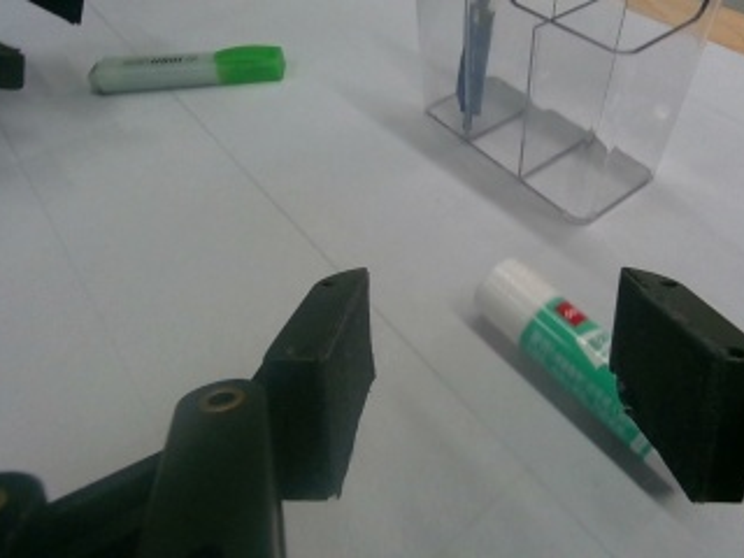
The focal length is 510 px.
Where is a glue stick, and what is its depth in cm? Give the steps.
Pixel: (561, 342)
Opposite edges: (556, 380), (602, 328)
Size in pixels = √((602 - 556)² + (380 - 328)²) = 69 px
Real size ≈ 2.4 cm
Distance = focal length × real size / size in pixels = 510 × 2.4 / 69 = 17.7 cm
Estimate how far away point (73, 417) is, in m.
0.188
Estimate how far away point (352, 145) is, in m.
0.283
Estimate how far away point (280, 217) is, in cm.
24.9
